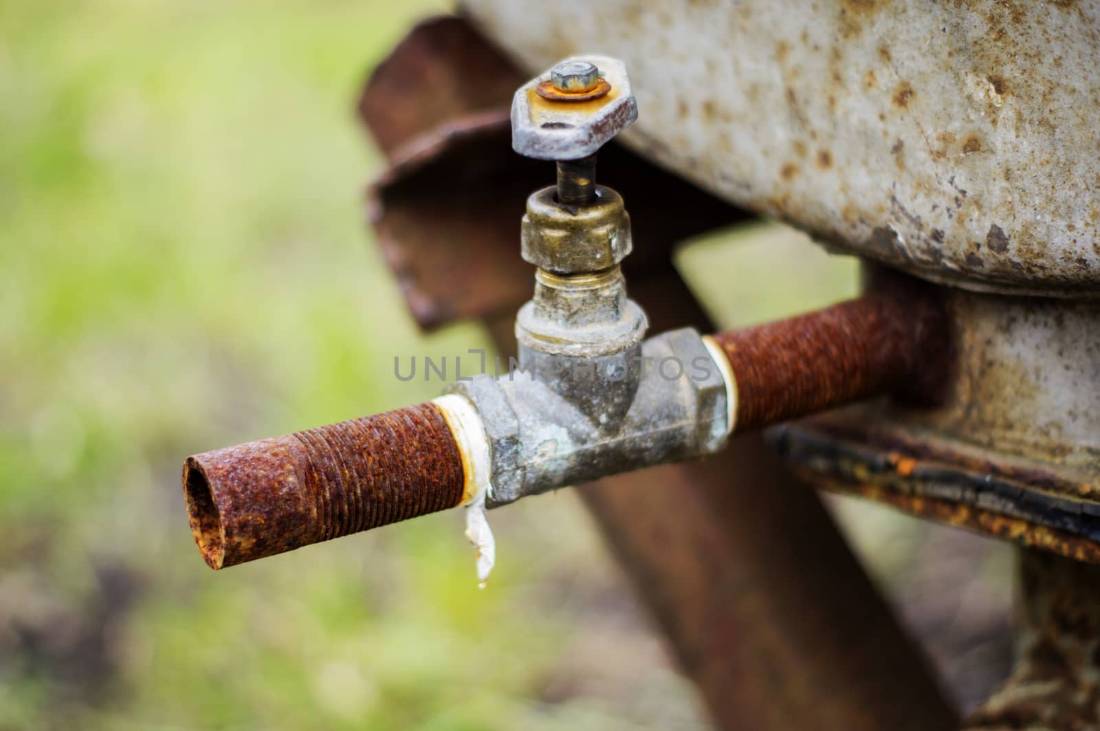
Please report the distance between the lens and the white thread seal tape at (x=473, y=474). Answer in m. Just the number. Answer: 0.410
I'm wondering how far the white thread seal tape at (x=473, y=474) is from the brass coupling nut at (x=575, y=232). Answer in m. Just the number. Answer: 0.066
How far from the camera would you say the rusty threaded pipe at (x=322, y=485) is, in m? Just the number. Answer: 0.392
